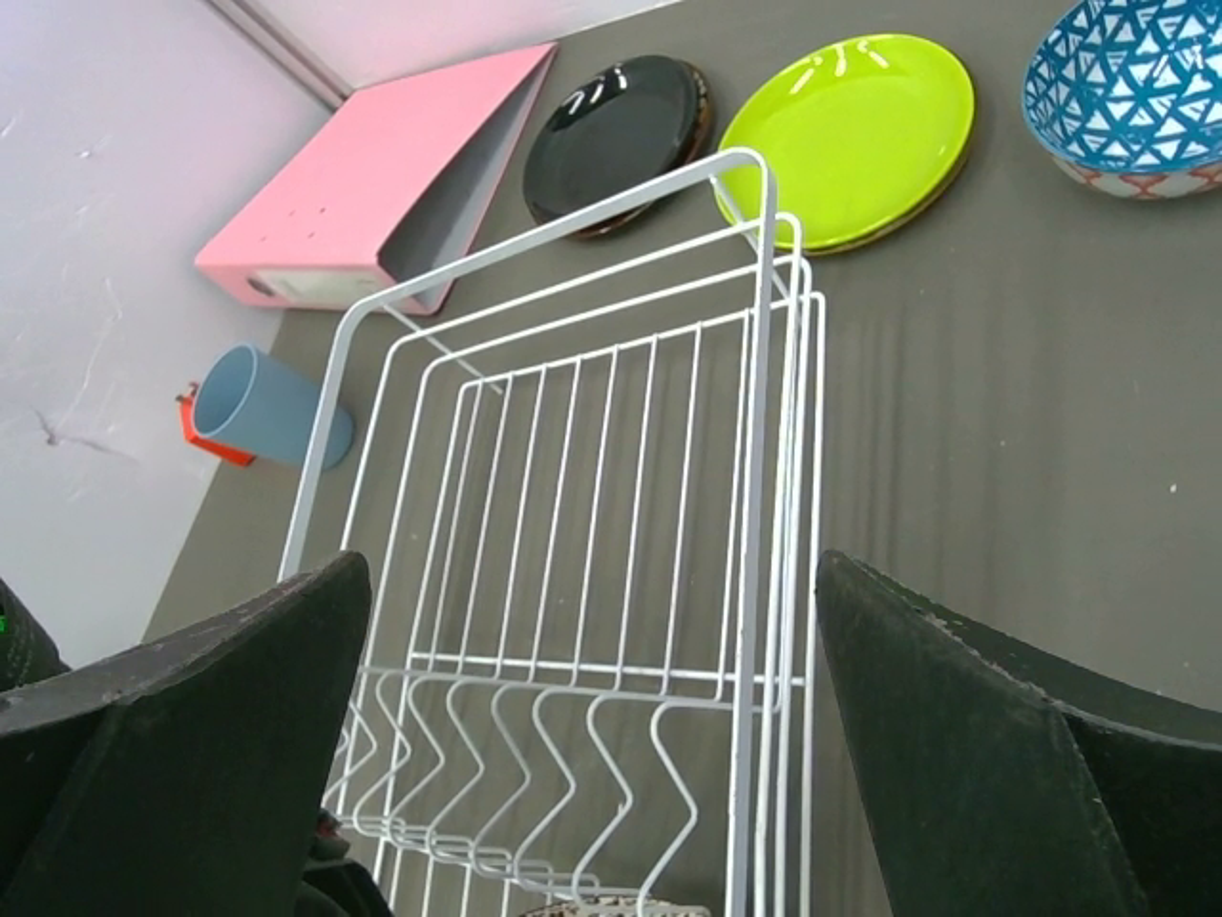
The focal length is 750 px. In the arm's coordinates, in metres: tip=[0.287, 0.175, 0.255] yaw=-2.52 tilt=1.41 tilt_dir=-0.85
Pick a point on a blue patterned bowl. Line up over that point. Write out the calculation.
Blue patterned bowl: at (1121, 90)
Where the gripper would land: (885, 734)
Error right in the picture ≈ 0.172 m
Error up in the picture ≈ 0.280 m
Picture right, in the arm's axes = (cos(yaw), sin(yaw)) = (cos(-2.52), sin(-2.52)) = (-0.813, -0.582)
Picture up, in the arm's axes = (-sin(yaw), cos(yaw)) = (0.582, -0.813)
Move = error right × picture right + error up × picture up = 0.172 × (-0.813, -0.582) + 0.280 × (0.582, -0.813) = (0.023, -0.328) m
Target = tip + move = (0.287, 0.175) + (0.023, -0.328) = (0.310, -0.153) m
Length of the move = √(0.023² + (-0.328)²) = 0.329 m
Already lined up (within 0.02 m)? 0.329 ≥ 0.02, so no
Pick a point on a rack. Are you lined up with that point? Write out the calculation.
Rack: at (583, 711)
Where the gripper would land: (885, 734)
Error right in the picture ≈ -0.159 m
Error up in the picture ≈ 0.027 m
Picture right, in the arm's axes = (cos(yaw), sin(yaw)) = (cos(-2.52), sin(-2.52)) = (-0.813, -0.582)
Picture up, in the arm's axes = (-sin(yaw), cos(yaw)) = (0.582, -0.813)
Move = error right × picture right + error up × picture up = -0.159 × (-0.813, -0.582) + 0.027 × (0.582, -0.813) = (0.145, 0.071) m
Target = tip + move = (0.287, 0.175) + (0.145, 0.071) = (0.432, 0.246) m
Length of the move = √(0.145² + 0.071²) = 0.161 m
Lined up (within 0.02 m)? 0.161 ≥ 0.02, so no
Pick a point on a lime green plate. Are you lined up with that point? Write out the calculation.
Lime green plate: at (860, 128)
Where the gripper would land: (885, 734)
Error right in the picture ≈ 0.053 m (measured parallel to the ground, though from here the point appears left of the landing spot)
Error up in the picture ≈ 0.340 m
Picture right, in the arm's axes = (cos(yaw), sin(yaw)) = (cos(-2.52), sin(-2.52)) = (-0.813, -0.582)
Picture up, in the arm's axes = (-sin(yaw), cos(yaw)) = (0.582, -0.813)
Move = error right × picture right + error up × picture up = 0.053 × (-0.813, -0.582) + 0.340 × (0.582, -0.813) = (0.155, -0.307) m
Target = tip + move = (0.287, 0.175) + (0.155, -0.307) = (0.442, -0.132) m
Length of the move = √(0.155² + (-0.307)²) = 0.344 m
Lined up (within 0.02 m)? 0.344 ≥ 0.02, so no
